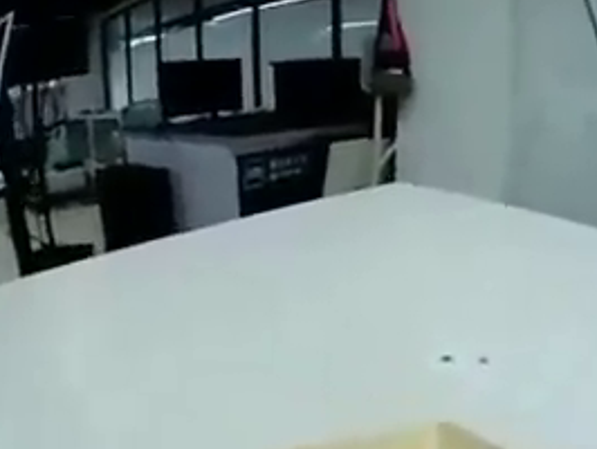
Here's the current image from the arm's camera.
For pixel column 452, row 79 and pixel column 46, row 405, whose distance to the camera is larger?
pixel column 452, row 79
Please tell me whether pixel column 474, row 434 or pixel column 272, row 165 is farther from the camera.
pixel column 272, row 165
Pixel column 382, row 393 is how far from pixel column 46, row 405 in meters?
0.27 m
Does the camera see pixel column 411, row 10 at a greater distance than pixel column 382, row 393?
yes
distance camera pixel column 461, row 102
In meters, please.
2.31 m
